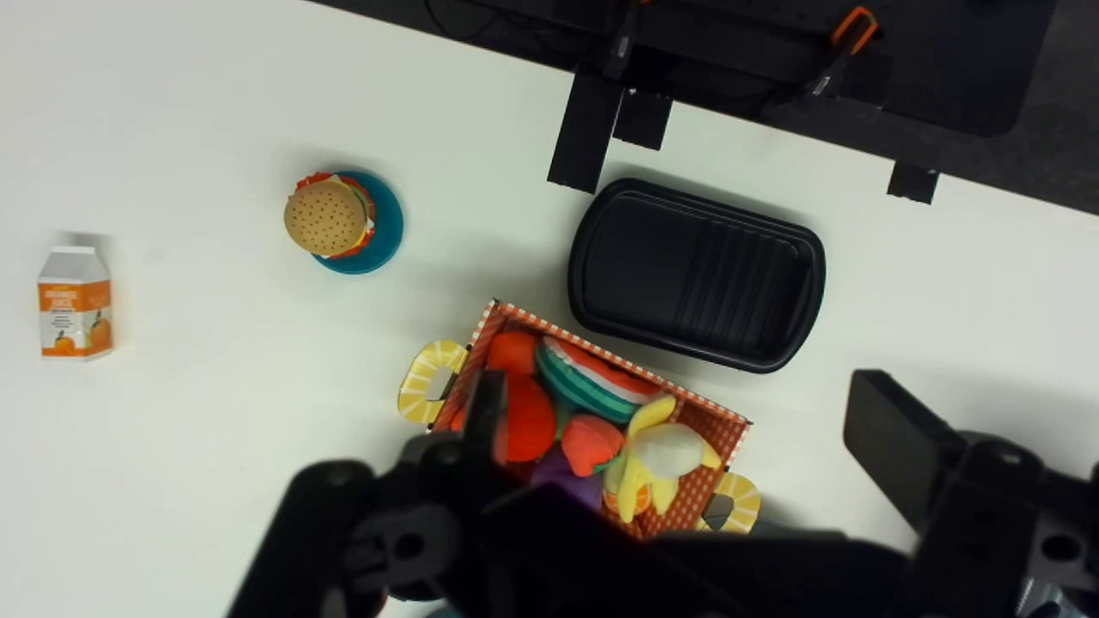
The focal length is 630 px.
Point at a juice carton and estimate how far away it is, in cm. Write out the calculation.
Location: (76, 303)
Endpoints: (73, 246), (76, 357)
Size in pixels = sqrt((76 - 73)^2 + (357 - 246)^2) = 111 px
Real size: about 10.7 cm
Distance from the camera = focal length * real size / size in pixels = 630 * 10.7 / 111 = 60.7 cm
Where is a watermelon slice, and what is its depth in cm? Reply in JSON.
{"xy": [593, 378], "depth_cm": 56.1}
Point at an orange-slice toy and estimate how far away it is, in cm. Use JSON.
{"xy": [641, 498], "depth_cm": 60.0}
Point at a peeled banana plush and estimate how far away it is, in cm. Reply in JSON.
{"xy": [669, 450], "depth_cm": 53.8}
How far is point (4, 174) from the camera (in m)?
0.594
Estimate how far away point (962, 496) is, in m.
0.095
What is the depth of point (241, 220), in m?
0.615
